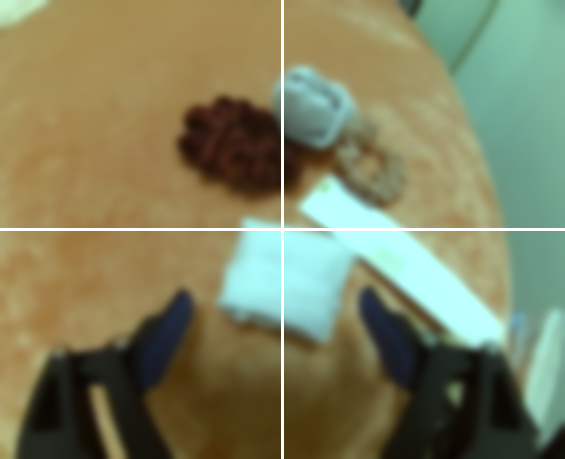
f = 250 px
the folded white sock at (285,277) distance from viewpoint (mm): 116
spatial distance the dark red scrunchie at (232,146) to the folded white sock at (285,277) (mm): 83
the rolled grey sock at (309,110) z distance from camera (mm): 139
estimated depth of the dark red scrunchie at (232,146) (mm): 140
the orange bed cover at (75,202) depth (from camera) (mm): 128
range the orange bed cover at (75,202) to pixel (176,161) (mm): 84
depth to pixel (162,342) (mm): 79
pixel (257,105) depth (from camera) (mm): 192
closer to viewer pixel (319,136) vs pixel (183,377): pixel (183,377)
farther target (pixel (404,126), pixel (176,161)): pixel (404,126)
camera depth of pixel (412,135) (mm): 230
